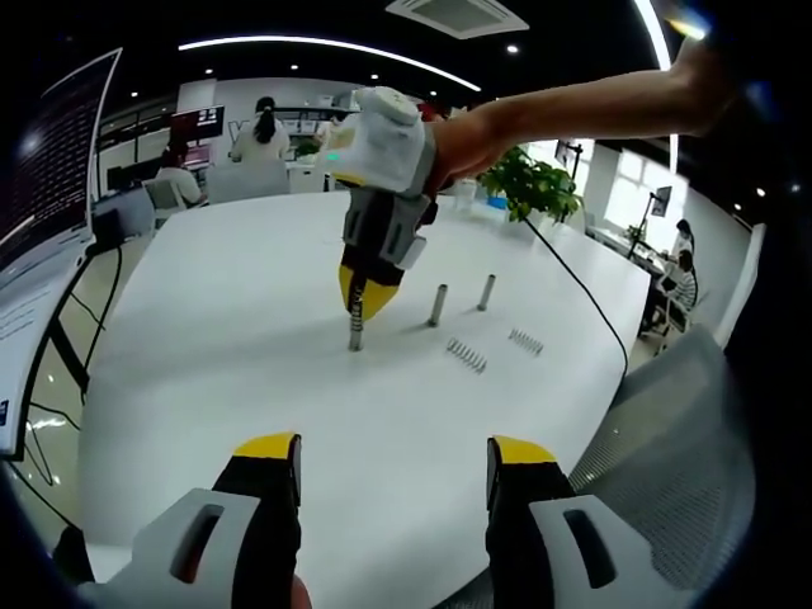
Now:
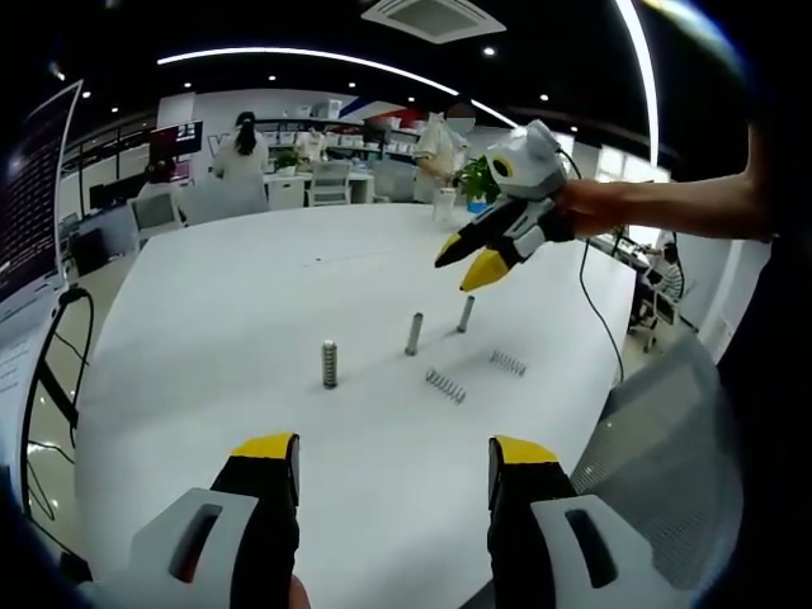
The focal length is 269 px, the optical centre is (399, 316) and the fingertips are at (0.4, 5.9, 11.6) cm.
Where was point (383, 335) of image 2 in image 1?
[406, 308]
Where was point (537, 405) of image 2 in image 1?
[552, 384]
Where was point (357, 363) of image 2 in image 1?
[380, 331]
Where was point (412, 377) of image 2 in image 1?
[434, 347]
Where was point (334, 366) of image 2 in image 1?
[360, 329]
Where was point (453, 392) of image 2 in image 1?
[473, 362]
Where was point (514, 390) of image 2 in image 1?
[531, 368]
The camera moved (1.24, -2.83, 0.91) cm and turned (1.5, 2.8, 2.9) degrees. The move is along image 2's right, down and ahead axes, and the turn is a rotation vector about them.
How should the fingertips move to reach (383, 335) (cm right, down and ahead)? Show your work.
Match in image 1: (406, 308)
Lens distortion: small
With the camera's turn undone = (406, 308) rotated by (-1.5, -2.8, -2.9) degrees = (393, 315)
Shift in y = 315 - 335 = -20 px
Pixels from centre = 315 - 316 = -1 px
Depth = (focal length * move down - pixels from centre * move ahead) / shift = (269 * (-2.83) - (-1) * 0.91) / (-20) = (-761.27 - (-0.91)) / (-20) = -760.36 / (-20) = 38.0 cm
Right of the camera = (x - centre x) * depth / focal length = (383 - 399) * 38.0 / 269 = -2.3 cm
Down from the camera = (y - centre y) * depth / focal length = (335 - 316) * 38.0 / 269 = 2.7 cm
Offset = (right, down, depth) - fingertips = (-2.3, 2.7, 38.0) - (0.4, 5.9, 11.6) = (-2.7, -3.2, 26.4) cm
Would closing now pinch that exact spot? no
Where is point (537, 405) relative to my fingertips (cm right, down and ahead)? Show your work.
Match in image 1: (552, 384)
Lens distortion: too large to triangulate
Depth by eye ≈ 29.0 cm
Right of the camera ≈ 17.1 cm
Down from the camera ≈ 11.0 cm
Offset = (right, down, depth) - fingertips = (17.1, 11.0, 29.0) - (0.4, 5.9, 11.6) = (16.7, 5.1, 17.4) cm
Would closing now pinch that exact spot? no
